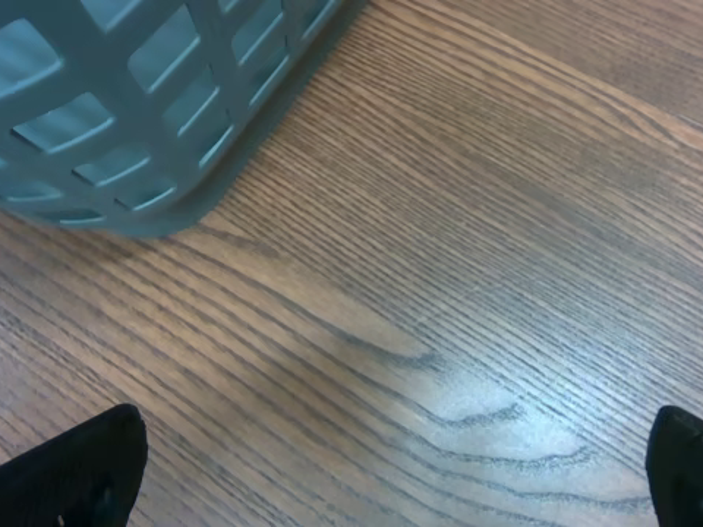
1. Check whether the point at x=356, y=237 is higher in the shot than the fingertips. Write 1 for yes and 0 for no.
1
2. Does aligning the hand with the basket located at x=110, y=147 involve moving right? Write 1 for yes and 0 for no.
0
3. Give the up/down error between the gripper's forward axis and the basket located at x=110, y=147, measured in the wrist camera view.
4.5 cm up
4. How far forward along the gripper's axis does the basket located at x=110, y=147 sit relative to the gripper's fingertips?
5.5 cm
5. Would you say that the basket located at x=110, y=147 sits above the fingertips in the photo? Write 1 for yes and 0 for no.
1
